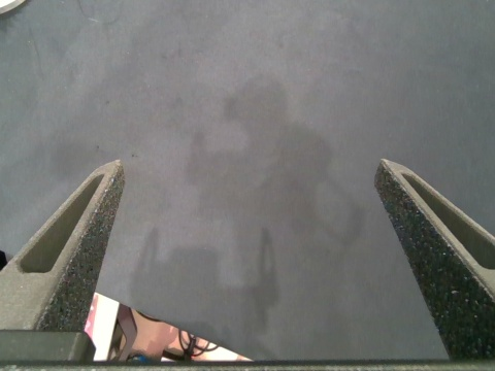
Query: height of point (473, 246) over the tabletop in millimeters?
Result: approx. 228 millimetres
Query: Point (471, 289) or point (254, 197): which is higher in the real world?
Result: point (471, 289)
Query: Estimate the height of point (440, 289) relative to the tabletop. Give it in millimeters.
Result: approx. 225 millimetres
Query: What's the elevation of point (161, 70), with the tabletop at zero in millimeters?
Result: approx. 0 millimetres
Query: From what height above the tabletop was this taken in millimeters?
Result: approx. 311 millimetres
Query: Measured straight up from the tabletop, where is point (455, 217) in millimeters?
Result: approx. 222 millimetres
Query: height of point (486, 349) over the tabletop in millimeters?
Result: approx. 240 millimetres
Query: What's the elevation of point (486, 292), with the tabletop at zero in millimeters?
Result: approx. 242 millimetres
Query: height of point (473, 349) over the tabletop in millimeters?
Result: approx. 236 millimetres
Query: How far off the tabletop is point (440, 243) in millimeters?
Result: approx. 227 millimetres
